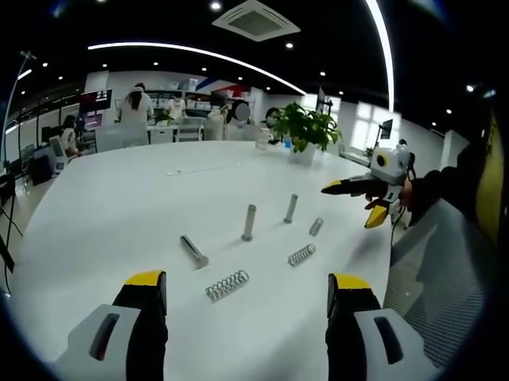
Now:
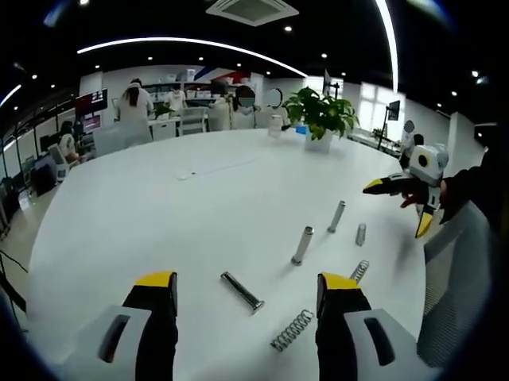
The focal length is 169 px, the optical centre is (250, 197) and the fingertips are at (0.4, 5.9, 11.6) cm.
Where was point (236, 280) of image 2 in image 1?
[191, 241]
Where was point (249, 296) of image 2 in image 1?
[197, 253]
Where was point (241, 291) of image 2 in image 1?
[192, 249]
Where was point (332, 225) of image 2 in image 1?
[287, 216]
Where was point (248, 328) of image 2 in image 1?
[191, 278]
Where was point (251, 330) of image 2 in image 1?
[193, 281]
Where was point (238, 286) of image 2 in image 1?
[191, 245]
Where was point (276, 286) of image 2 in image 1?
[224, 253]
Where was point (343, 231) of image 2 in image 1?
[299, 222]
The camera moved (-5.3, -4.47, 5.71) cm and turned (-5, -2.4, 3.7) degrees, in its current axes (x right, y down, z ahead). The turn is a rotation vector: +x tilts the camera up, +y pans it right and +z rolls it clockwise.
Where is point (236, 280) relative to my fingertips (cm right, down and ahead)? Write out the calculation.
Match in image 1: (191, 241)
Lens distortion: small
With the camera's turn undone = (191, 241) rotated by (5, 2.4, -3.7) degrees = (202, 228)
Parallax in y = 228 - 280 = -52 px
Pixels from centre = 228 - 197 = 31 px
Depth = (focal length * move down - pixels from centre * move ahead) / parallax = (169 * (-4.47) - 31 * 5.71) / (-52) = (-755.43 - 177.01) / (-52) = -932.44 / (-52) = 17.9 cm
Right of the camera ~ -1.6 cm
Down from the camera ~ 9.6 cm
From the fingertips = (right, down, depth) - fingertips = (-1.6, 9.6, 17.9) - (0.4, 5.9, 11.6) = (-2.0, 3.7, 6.3) cm
Between the fingers? no
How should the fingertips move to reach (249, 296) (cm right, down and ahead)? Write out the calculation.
Match in image 1: (197, 253)
Lens distortion: too large to triangulate
Estimated depth ~ 15.4 cm
Right of the camera ~ -0.1 cm
Down from the camera ~ 10.3 cm
From the fingertips = (right, down, depth) - fingertips = (-0.1, 10.3, 15.4) - (0.4, 5.9, 11.6) = (-0.5, 4.4, 3.8) cm
Between the fingers? no
